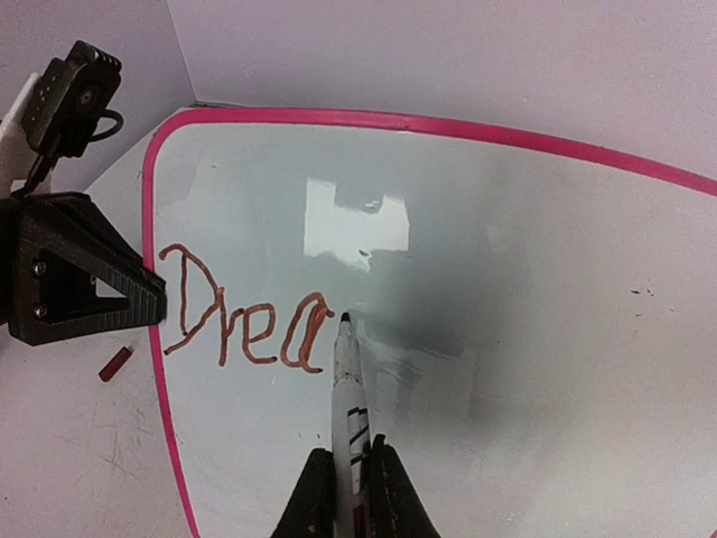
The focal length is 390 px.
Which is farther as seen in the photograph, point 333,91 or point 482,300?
point 333,91

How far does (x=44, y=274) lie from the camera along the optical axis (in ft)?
0.46

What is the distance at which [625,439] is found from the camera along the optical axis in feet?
0.45

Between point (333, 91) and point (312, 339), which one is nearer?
point (312, 339)

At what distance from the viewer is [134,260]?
0.16 metres

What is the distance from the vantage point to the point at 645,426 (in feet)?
0.43

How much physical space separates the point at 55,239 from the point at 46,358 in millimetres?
339

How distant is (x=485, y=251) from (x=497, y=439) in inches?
3.27

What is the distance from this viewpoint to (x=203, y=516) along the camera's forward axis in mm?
202

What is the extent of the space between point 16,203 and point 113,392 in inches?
10.34

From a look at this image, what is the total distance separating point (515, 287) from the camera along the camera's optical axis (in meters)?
0.13

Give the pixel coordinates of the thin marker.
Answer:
(346, 377)

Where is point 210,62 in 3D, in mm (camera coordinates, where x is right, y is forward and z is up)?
(-280, 662, 417)

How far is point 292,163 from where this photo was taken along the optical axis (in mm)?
132

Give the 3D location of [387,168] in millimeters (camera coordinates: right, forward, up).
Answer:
(12, 125, 34)

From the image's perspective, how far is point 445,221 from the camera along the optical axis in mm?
126

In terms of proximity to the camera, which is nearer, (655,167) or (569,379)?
(655,167)
